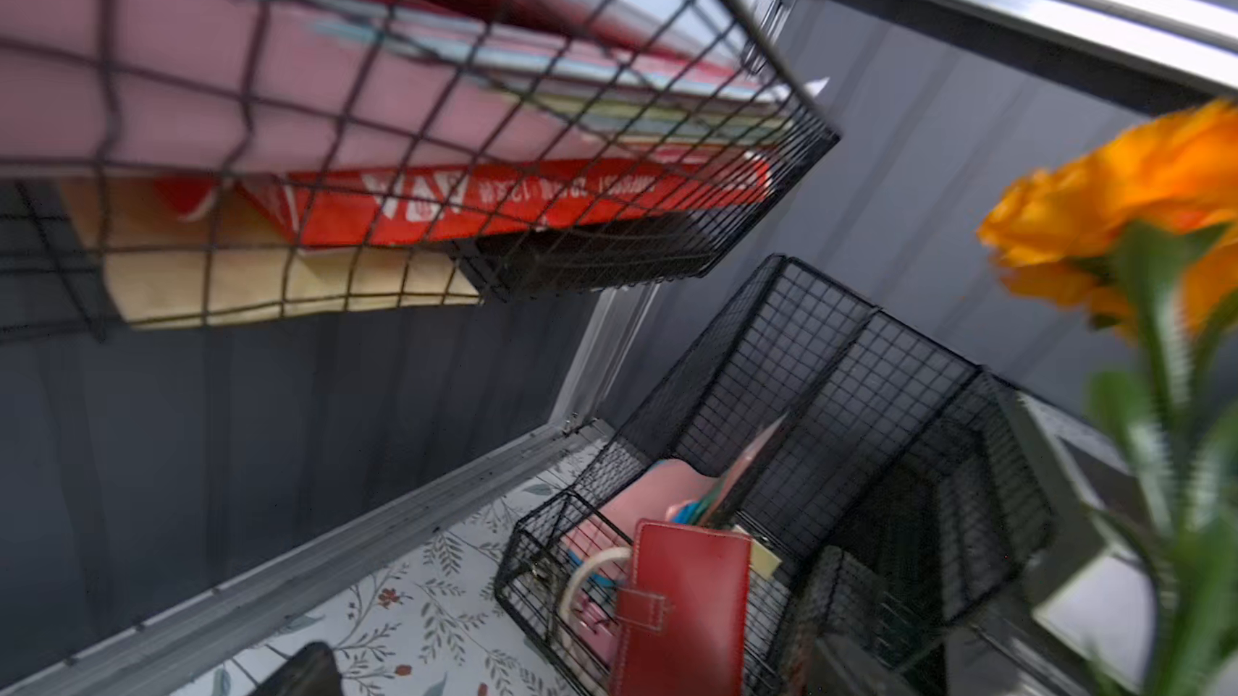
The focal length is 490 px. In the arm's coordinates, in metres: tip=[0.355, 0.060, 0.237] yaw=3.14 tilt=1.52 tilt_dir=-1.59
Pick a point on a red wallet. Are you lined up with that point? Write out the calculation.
Red wallet: at (685, 629)
Where the gripper would land if lowered vertically: below the image
Error right in the image ≈ 0.122 m
Error up in the image ≈ 0.125 m
Image right, in the arm's axes = (cos(yaw), sin(yaw)) = (cos(3.14), sin(3.14)) = (-1.000, 0.002)
Image up, in the arm's axes = (-sin(yaw), cos(yaw)) = (-0.002, -1.000)
Move = error right * image right + error up * image up = 0.122 * (-1.000, 0.002) + 0.125 * (-0.002, -1.000) = (-0.122, -0.125) m
Target = tip + move = (0.355, 0.060) + (-0.122, -0.125) = (0.233, -0.065) m
Length of the move = sqrt((-0.122)^2 + (-0.125)^2) = 0.175 m
Lined up (within 0.02 m)? 0.175 >= 0.02, so no
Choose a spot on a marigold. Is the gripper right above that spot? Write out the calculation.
Marigold: at (1138, 179)
Where the gripper would land if lowered vertically: below the image
Error right in the image ≈ 0.116 m
Error up in the image ≈ 0.079 m
Image right, in the arm's axes = (cos(yaw), sin(yaw)) = (cos(3.14), sin(3.14)) = (-1.000, 0.002)
Image up, in the arm's axes = (-sin(yaw), cos(yaw)) = (-0.002, -1.000)
Move = error right * image right + error up * image up = 0.116 * (-1.000, 0.002) + 0.079 * (-0.002, -1.000) = (-0.116, -0.079) m
Target = tip + move = (0.355, 0.060) + (-0.116, -0.079) = (0.239, -0.019) m
Length of the move = sqrt((-0.116)^2 + (-0.079)^2) = 0.140 m
Lined up (within 0.02 m)? 0.140 >= 0.02, so no
